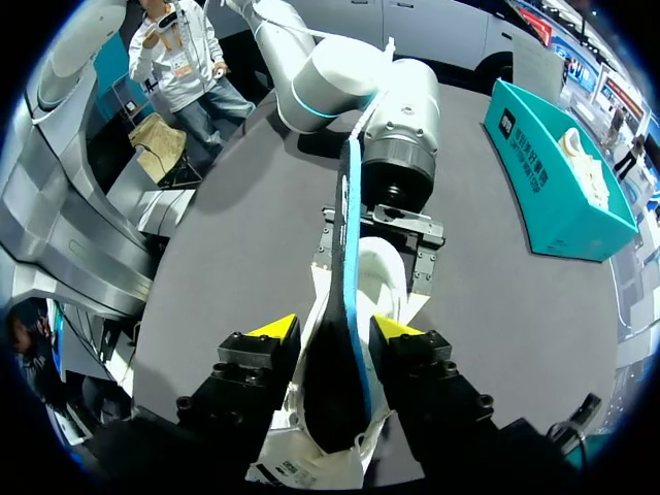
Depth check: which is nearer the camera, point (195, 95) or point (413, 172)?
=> Point (413, 172)
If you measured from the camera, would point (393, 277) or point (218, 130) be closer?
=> Point (393, 277)
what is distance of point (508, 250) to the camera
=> 0.249 metres
